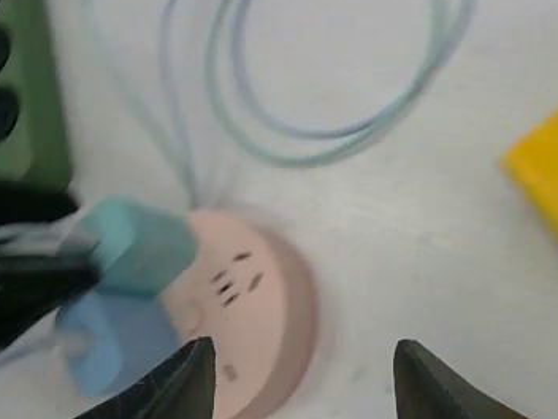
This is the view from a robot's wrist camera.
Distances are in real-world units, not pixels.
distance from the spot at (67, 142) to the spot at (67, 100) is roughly 29 mm
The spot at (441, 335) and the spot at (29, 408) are 249 mm apart.
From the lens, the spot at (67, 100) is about 401 mm away.
